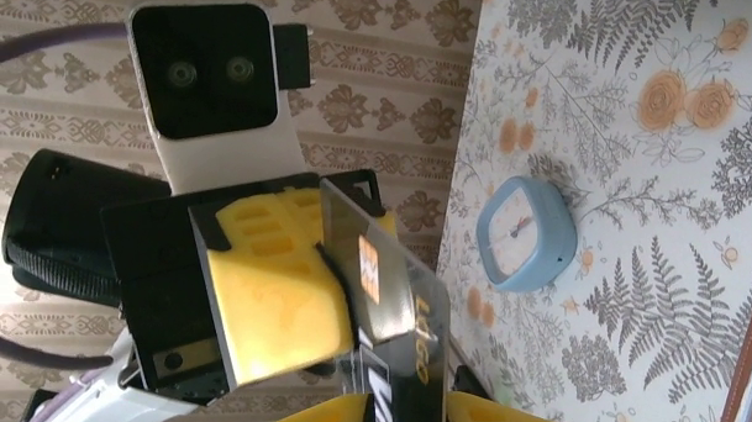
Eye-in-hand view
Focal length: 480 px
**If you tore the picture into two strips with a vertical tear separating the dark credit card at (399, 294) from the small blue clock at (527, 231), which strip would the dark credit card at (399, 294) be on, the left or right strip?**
left

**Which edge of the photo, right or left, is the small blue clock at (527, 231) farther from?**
left

